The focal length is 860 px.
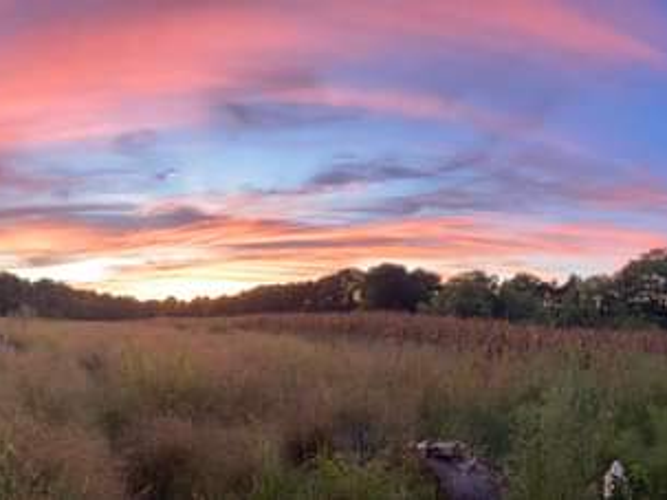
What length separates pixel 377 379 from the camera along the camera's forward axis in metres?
11.7

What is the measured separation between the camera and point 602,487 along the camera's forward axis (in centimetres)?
752

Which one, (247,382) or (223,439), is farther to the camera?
(247,382)

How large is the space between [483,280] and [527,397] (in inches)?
1233

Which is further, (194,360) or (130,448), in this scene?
(194,360)

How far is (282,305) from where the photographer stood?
4934 centimetres

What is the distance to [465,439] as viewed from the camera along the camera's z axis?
953 cm

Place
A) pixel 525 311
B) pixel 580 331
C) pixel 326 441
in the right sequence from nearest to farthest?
pixel 326 441 → pixel 580 331 → pixel 525 311

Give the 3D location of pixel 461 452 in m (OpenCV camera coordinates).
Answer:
(1.12, 1.80, 7.84)

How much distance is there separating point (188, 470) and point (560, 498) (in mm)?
3156

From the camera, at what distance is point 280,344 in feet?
53.6

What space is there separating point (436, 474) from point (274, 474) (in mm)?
1448

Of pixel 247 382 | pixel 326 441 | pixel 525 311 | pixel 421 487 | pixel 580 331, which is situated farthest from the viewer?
pixel 525 311

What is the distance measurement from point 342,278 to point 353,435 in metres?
40.6

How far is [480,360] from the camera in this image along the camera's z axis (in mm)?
13924

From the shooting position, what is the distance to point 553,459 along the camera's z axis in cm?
703

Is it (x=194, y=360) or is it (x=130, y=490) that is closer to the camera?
(x=130, y=490)

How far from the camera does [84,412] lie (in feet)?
29.9

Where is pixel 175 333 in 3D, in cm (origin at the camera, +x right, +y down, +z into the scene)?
(-361, 190, 1937)

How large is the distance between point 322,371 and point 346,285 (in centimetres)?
3683

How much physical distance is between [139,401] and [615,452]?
5.00 m

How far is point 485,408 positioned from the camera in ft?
34.5

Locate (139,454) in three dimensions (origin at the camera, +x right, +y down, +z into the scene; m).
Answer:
(-1.83, 1.94, 8.02)
